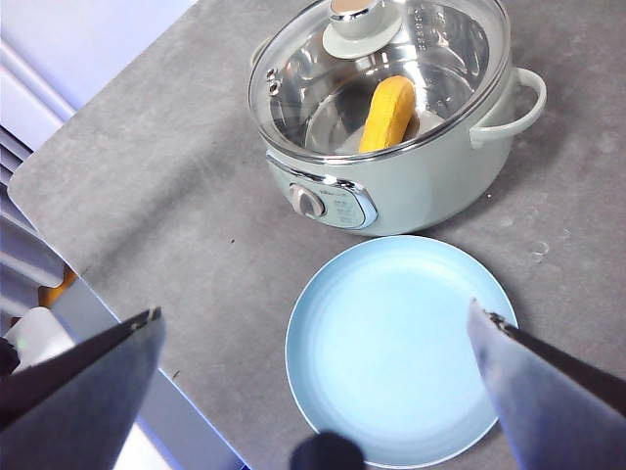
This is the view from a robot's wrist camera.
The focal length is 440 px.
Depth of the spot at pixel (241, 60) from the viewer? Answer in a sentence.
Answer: The depth of the spot at pixel (241, 60) is 71.3 centimetres.
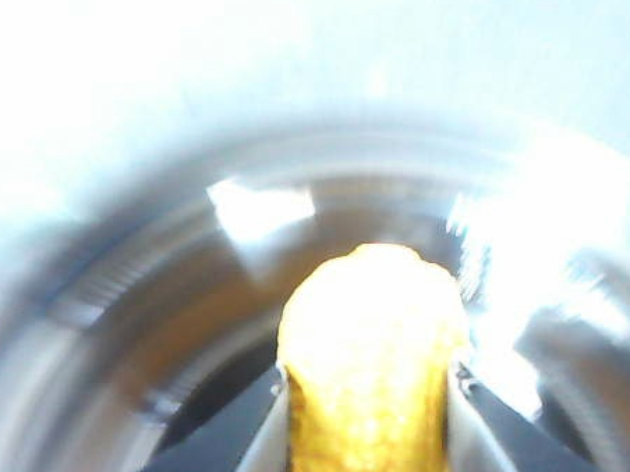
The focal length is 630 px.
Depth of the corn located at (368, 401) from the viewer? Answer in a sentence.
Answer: The depth of the corn located at (368, 401) is 11.3 centimetres.
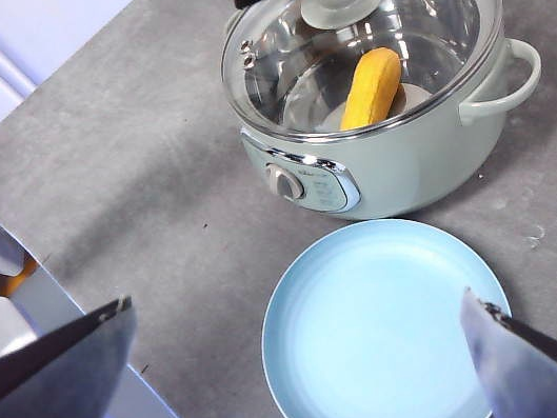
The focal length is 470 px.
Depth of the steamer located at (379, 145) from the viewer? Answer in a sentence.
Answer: The depth of the steamer located at (379, 145) is 34.5 centimetres.
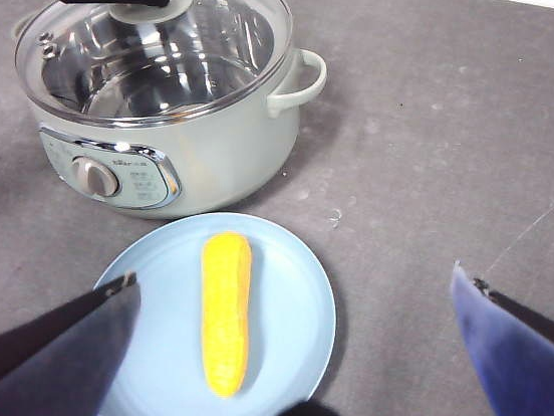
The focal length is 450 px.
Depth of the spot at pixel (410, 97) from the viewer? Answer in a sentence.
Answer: The depth of the spot at pixel (410, 97) is 53.4 centimetres.
